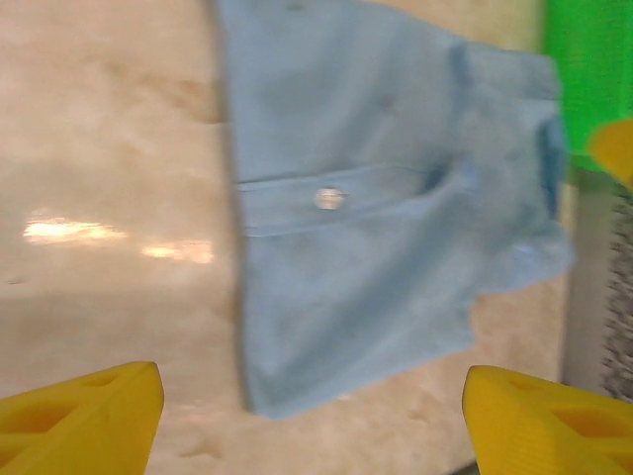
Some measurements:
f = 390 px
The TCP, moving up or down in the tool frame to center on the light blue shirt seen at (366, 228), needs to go 2.7 cm down.
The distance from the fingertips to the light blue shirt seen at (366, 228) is 15.8 cm.
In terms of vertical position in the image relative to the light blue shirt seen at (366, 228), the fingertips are further down.
